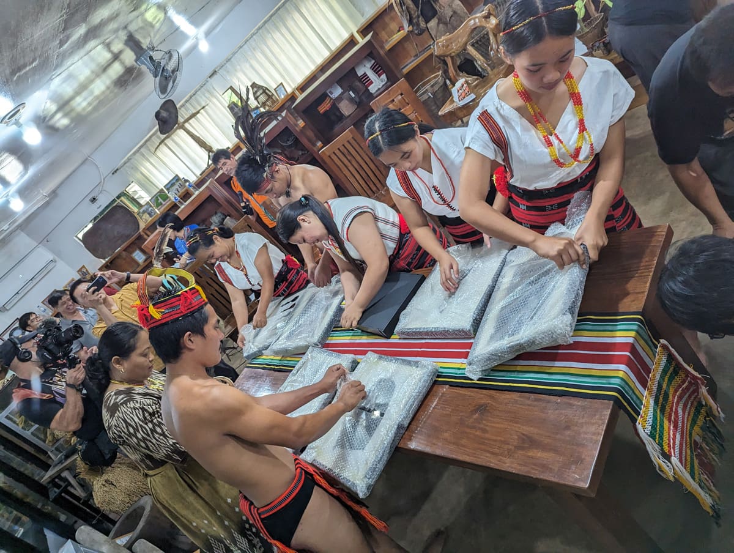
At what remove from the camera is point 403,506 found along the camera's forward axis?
2.10 meters

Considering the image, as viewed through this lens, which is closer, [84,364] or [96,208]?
[84,364]

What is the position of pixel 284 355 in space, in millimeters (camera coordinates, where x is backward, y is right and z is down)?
(-2061, -409, 394)

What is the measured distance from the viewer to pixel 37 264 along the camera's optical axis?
622 centimetres

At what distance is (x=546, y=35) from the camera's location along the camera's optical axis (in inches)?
37.0

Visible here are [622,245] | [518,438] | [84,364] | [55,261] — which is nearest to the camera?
[518,438]

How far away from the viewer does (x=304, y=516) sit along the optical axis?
128 centimetres

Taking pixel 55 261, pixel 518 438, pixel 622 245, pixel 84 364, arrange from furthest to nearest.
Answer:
1. pixel 55 261
2. pixel 84 364
3. pixel 622 245
4. pixel 518 438

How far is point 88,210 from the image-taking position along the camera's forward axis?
671cm

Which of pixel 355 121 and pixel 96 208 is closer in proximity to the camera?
pixel 355 121

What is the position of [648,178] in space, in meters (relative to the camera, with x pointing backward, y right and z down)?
(-2.52, 1.71, -0.60)

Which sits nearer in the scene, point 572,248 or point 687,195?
point 572,248

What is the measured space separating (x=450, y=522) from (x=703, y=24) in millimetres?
1972

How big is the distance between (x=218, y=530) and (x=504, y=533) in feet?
3.97

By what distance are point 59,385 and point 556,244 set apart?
118 inches

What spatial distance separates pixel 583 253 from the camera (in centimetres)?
107

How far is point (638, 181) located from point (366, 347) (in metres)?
2.11

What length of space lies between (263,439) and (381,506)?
1298mm

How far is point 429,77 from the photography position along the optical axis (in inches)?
146

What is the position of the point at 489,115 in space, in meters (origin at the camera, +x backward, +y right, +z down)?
(-1.14, 0.34, -0.44)

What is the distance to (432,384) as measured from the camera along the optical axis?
1.29m

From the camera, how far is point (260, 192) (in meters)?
2.49

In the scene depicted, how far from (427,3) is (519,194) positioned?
3.07 metres
